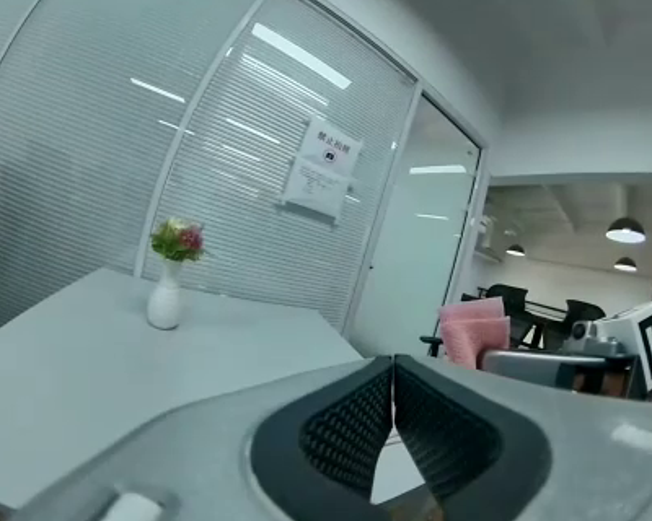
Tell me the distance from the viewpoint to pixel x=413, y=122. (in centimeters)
161.3
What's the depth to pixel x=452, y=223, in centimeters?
194.9
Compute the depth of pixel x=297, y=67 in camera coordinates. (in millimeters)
1165
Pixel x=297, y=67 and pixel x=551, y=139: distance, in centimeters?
226.9
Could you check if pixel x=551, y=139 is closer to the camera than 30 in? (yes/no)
no
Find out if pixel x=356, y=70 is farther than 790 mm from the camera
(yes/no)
yes
